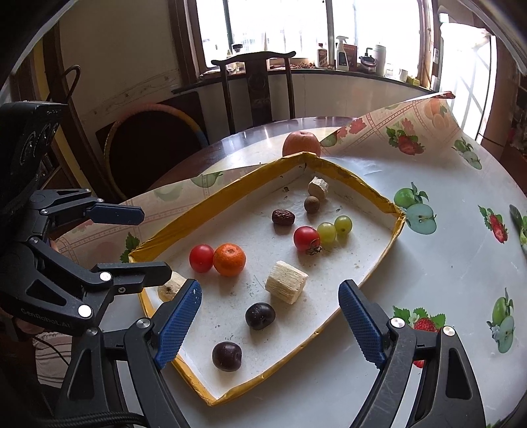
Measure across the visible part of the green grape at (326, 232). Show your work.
Physical size ≈ 2.7 cm
Edge pixels: (323, 222), (330, 243)
Size in the image = √((330 - 323)² + (243 - 222)²) = 22 px
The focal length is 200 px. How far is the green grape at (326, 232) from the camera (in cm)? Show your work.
Distance from the camera = focal length × physical size / size in the image = 200 × 2.7 / 22 = 24.5 cm
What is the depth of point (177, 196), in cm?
28.6
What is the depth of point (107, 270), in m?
0.087
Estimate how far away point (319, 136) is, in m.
0.520
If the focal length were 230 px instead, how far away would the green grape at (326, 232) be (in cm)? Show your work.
Distance from the camera = focal length × physical size / size in the image = 230 × 2.7 / 22 = 28.2 cm
